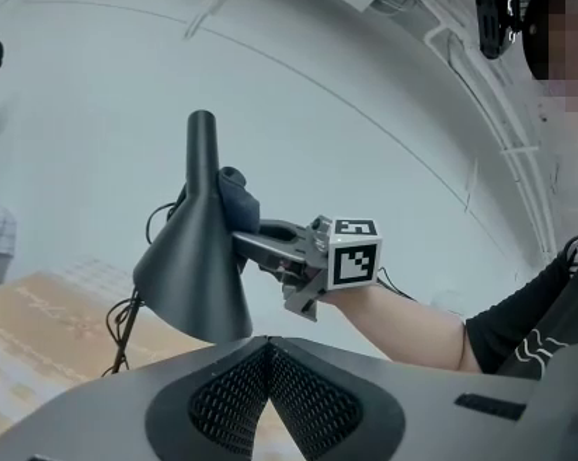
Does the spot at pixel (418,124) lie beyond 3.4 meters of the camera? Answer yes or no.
no
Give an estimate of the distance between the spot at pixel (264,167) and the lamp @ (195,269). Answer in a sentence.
The real-world distance between the spot at pixel (264,167) and the lamp @ (195,269) is approximately 0.965 meters.
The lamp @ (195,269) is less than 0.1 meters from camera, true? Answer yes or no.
no
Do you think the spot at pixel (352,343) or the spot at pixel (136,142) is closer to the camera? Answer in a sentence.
Between the spot at pixel (352,343) and the spot at pixel (136,142), the one more in the foreground is the spot at pixel (136,142).
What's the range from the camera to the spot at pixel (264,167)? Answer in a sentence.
The z-distance from the camera to the spot at pixel (264,167) is 1.087 meters.
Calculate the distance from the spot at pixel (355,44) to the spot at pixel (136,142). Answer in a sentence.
The 3D distance between the spot at pixel (355,44) and the spot at pixel (136,142) comes to 1.678 meters.
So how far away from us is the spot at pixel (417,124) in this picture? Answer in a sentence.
In camera coordinates, the spot at pixel (417,124) has a depth of 1.517 meters.
